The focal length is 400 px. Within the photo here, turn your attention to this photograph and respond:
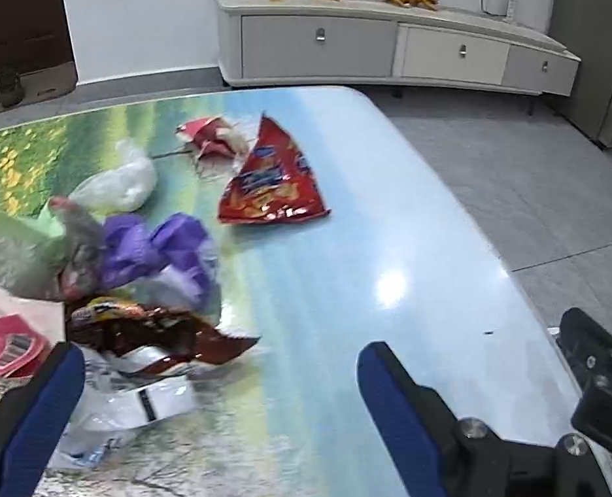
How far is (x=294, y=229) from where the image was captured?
11.40 inches

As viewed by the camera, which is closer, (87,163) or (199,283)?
(199,283)

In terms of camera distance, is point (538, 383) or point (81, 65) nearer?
point (538, 383)

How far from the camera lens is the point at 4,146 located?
0.34m

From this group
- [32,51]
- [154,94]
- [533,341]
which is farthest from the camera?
[32,51]

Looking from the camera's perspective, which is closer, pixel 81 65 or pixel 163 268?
pixel 163 268

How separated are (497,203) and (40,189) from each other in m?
1.20

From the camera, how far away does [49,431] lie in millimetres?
74

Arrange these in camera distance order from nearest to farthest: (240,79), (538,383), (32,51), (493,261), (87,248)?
(87,248) → (538,383) → (493,261) → (240,79) → (32,51)

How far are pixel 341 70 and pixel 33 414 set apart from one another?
4.848ft

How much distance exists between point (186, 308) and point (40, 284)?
8.0cm

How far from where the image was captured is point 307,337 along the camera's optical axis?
227 mm

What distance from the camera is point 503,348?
0.761 ft

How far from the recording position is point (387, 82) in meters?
1.46

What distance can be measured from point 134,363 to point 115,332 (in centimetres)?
2.1

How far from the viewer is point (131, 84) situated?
1.45 metres

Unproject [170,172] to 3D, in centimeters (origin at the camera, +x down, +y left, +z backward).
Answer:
(-6.5, 11.4, -32.6)

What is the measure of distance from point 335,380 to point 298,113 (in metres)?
0.30

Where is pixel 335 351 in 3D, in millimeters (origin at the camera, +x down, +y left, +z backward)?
(58, -18, -222)

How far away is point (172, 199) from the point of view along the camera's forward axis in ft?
0.99

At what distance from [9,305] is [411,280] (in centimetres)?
23.9

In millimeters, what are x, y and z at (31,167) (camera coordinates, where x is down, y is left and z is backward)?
(-79, 264, -319)

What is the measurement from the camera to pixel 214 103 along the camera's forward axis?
425mm
